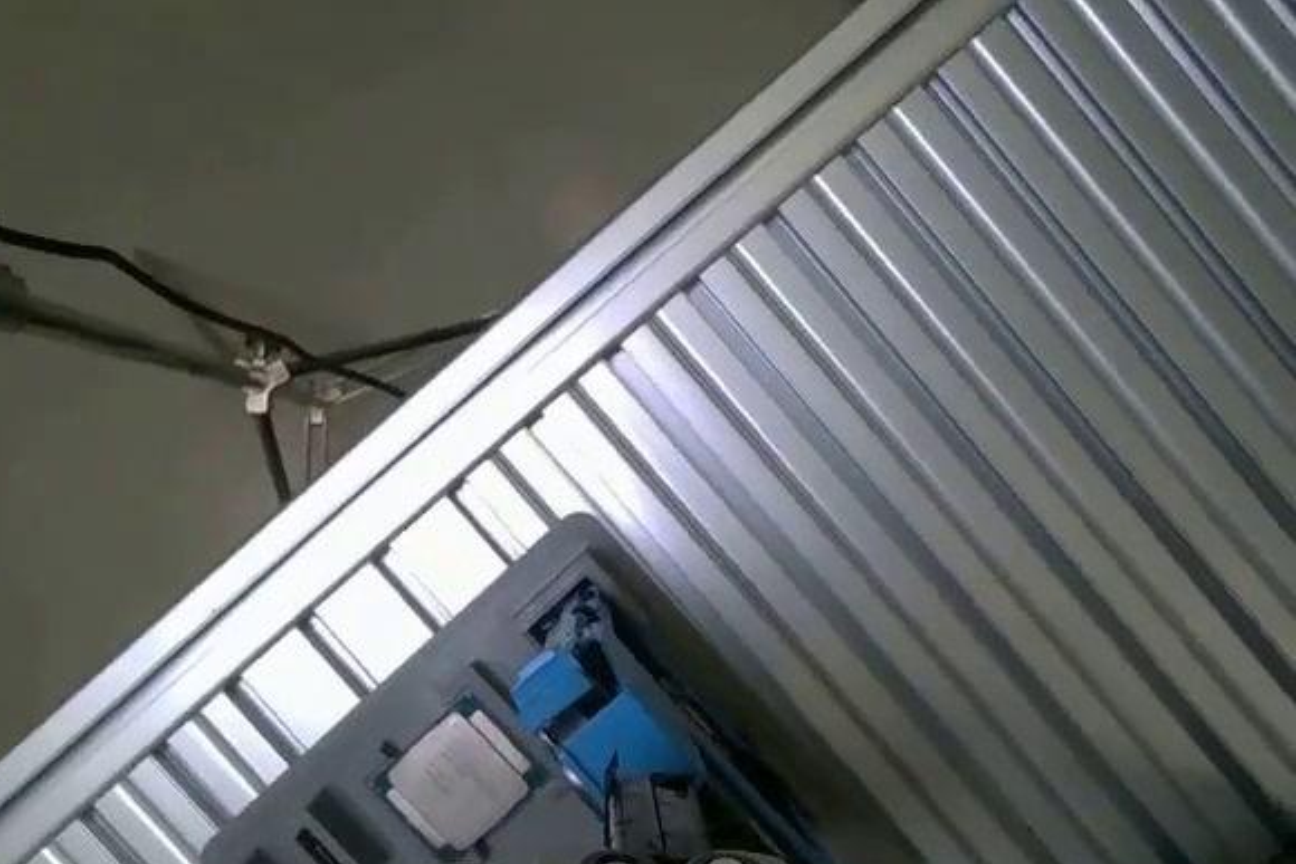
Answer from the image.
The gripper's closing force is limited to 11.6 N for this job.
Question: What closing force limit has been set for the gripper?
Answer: 11.6 N

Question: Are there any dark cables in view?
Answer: Yes, dark cables run across the left side.

Question: Could you tell me the width of the small square silver chip at (456, 778)?
Answer: 5 cm

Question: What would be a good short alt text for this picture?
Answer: Processor chip on a grey tray by ribbed metal

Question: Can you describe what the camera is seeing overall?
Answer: A tilted view shows a ribbed, shiny metal panel with a pale frame rail running diagonally, next to a plain grey-green surface with dark cables. At the bottom is a grey tray holding a square silver processor chip, with blue and black gripper parts beside it. A bright glare lights up part of the metal.

